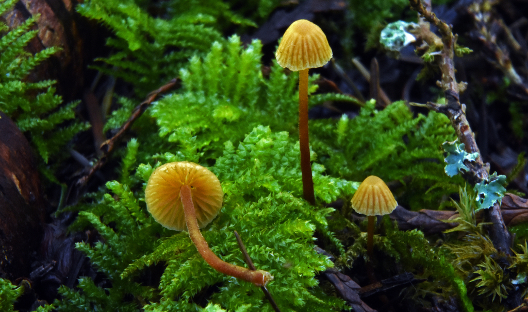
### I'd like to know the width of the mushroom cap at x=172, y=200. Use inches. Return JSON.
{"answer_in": 0.6}

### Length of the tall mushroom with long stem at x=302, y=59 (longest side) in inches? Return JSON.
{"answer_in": 1.4}

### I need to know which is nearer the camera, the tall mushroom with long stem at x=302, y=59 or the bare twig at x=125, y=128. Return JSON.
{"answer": "tall mushroom with long stem"}

